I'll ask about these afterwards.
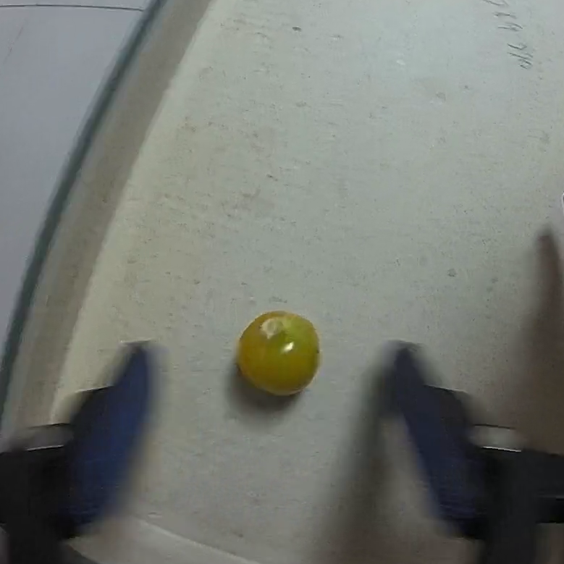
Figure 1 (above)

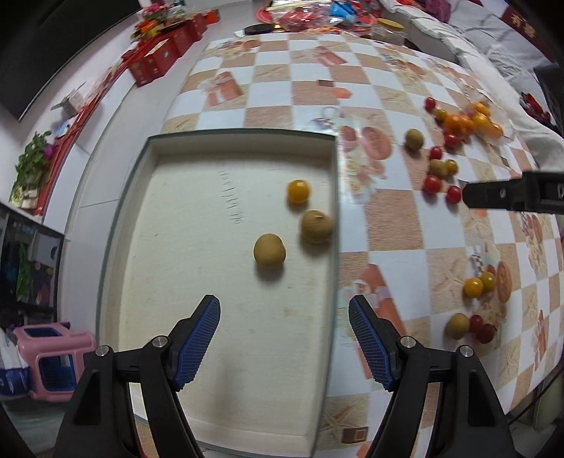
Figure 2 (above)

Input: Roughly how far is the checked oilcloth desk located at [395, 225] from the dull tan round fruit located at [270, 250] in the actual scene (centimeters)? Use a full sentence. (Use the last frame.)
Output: The actual distance between the checked oilcloth desk located at [395, 225] and the dull tan round fruit located at [270, 250] is close to 12.4 cm.
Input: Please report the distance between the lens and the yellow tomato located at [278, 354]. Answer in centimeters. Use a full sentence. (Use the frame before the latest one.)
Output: From the lens, the yellow tomato located at [278, 354] is about 11.0 cm away.
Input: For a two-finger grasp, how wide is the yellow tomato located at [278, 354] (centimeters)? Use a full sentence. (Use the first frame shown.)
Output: Side to side, the width of the yellow tomato located at [278, 354] is about 2.2 cm.
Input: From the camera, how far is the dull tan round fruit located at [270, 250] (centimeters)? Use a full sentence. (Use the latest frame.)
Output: The depth of the dull tan round fruit located at [270, 250] is 16.7 cm.
